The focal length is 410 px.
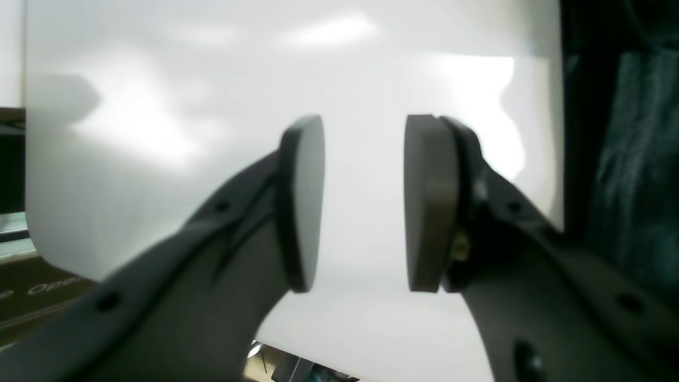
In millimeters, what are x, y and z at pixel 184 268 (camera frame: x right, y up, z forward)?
(-25, -12, 70)

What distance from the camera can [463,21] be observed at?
0.198 metres

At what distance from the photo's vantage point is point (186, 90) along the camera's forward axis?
313mm

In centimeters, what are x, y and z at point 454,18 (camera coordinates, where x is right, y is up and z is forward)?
(5.9, 8.8, 20.0)

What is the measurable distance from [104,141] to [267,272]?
32.9 cm

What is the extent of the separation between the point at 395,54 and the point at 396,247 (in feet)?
0.352

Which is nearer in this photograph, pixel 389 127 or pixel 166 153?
pixel 389 127

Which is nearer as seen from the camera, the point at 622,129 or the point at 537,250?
the point at 537,250

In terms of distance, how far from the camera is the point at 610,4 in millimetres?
161

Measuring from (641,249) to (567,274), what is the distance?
0.451 feet

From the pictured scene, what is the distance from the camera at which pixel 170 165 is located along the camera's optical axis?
1.078ft

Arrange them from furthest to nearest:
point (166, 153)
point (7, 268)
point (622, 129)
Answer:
point (7, 268)
point (166, 153)
point (622, 129)

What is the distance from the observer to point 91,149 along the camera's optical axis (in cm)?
37.0

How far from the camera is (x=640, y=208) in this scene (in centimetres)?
16.4

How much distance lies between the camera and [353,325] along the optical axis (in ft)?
0.826

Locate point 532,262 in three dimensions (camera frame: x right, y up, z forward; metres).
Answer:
(0.034, -0.013, 0.070)

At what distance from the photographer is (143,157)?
0.342 m

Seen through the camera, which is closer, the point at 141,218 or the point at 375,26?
the point at 375,26

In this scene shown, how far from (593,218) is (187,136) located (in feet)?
0.893

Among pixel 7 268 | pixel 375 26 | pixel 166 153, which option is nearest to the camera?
pixel 375 26

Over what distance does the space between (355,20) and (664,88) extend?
0.156m

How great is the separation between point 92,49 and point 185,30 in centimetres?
10.8

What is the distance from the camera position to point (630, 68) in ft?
0.523
